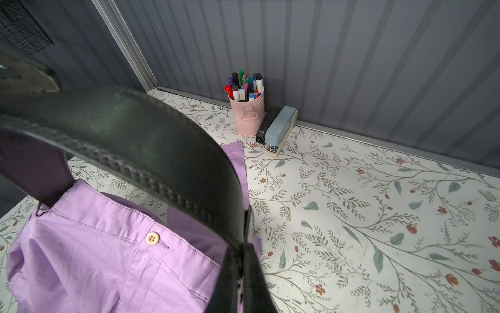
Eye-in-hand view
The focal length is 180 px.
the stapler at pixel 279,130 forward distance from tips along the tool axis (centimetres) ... 34.2
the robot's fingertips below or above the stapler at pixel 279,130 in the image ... below
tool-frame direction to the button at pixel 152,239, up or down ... down
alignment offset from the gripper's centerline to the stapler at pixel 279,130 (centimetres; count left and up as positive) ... -8.6, -5.5
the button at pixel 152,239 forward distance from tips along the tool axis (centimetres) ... 8.9
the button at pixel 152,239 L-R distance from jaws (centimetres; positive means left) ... +11.4
